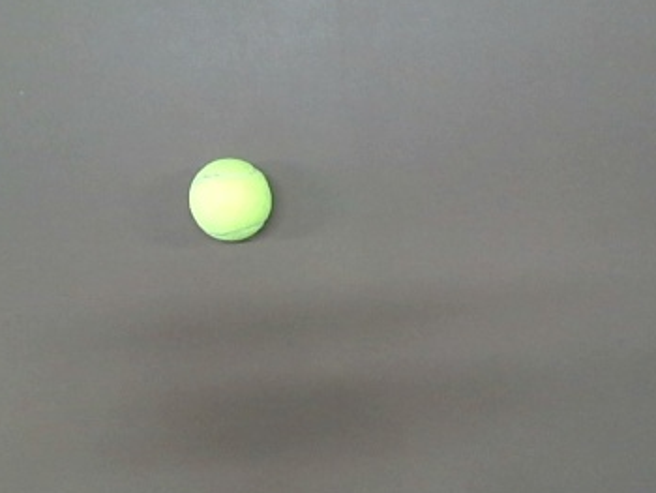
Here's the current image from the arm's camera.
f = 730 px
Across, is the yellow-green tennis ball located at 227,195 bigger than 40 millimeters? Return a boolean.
True
